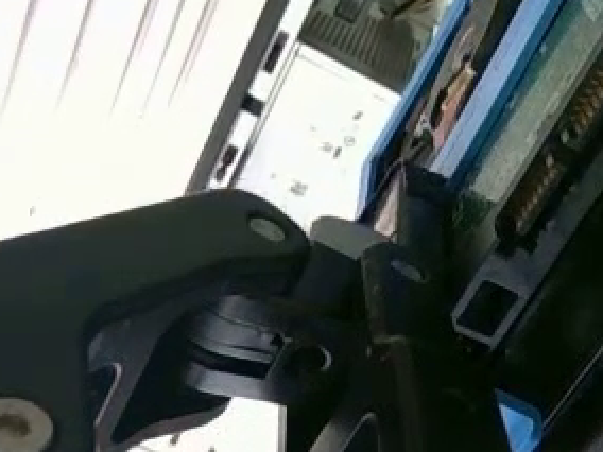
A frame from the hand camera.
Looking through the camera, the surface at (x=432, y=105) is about 0.198 meters away.
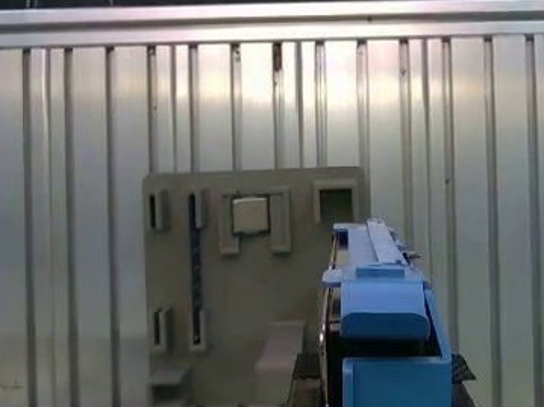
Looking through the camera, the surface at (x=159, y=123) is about 0.581 meters away.
